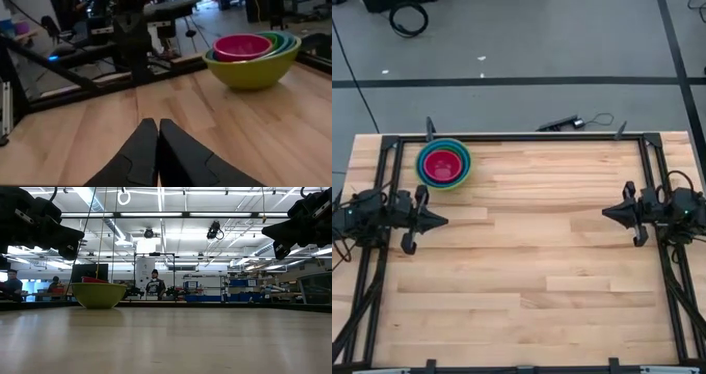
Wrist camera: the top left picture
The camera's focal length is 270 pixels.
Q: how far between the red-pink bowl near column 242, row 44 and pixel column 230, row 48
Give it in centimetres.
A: Best guess: 2.6 cm.
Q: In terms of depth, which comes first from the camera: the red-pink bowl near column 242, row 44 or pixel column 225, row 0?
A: I'd say the red-pink bowl near column 242, row 44.
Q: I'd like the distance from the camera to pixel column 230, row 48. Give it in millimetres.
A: Looks like 618 mm.
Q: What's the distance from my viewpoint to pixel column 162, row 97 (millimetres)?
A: About 643 mm from the camera.
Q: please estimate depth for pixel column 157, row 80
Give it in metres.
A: Looks like 0.761 m.
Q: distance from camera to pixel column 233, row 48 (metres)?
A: It's roughly 0.617 m from the lens.
